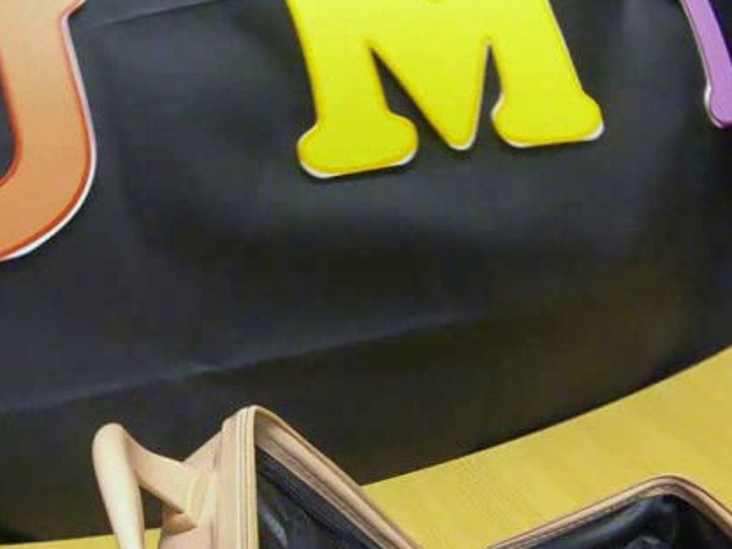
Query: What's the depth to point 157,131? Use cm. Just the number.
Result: 41.3
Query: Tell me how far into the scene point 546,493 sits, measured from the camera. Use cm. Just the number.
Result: 48.4
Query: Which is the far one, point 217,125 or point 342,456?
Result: point 342,456
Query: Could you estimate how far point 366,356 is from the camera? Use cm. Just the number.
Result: 48.5
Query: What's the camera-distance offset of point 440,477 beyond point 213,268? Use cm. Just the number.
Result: 8.9
